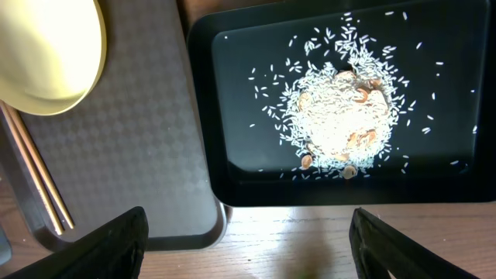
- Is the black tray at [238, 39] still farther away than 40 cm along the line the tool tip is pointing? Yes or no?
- no
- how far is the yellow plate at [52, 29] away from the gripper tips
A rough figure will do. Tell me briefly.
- Distance from the fingertips to the yellow plate: 33 cm.
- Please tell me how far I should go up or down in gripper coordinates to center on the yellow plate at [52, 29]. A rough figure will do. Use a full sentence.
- The up/down offset of the yellow plate at [52, 29] from the tool axis, in gripper coordinates, is 7 cm up.
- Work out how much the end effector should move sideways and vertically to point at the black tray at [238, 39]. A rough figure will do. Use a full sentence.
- Centering the claw on the black tray at [238, 39] means moving it 1 cm to the left and 6 cm up.
